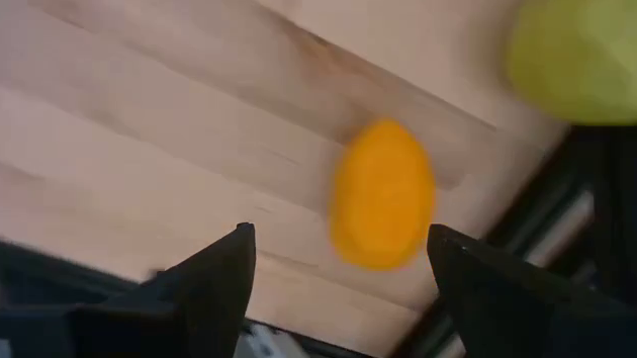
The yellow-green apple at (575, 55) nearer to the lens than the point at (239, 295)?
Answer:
No.
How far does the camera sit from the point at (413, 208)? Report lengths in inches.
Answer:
6 in.
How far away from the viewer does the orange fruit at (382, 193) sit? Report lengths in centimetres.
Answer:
16 cm.
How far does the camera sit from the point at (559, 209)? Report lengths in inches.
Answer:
7 in.
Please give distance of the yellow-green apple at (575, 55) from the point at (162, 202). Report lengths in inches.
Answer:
8 in.
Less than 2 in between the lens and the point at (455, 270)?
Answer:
No.
